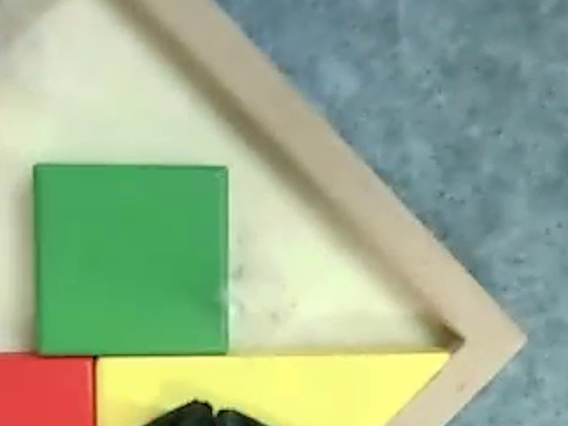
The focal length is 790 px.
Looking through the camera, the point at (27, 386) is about 144 mm away.
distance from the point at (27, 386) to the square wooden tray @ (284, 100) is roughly 72 mm
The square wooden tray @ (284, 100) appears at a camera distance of 152 mm.
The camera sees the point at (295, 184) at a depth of 154 mm.
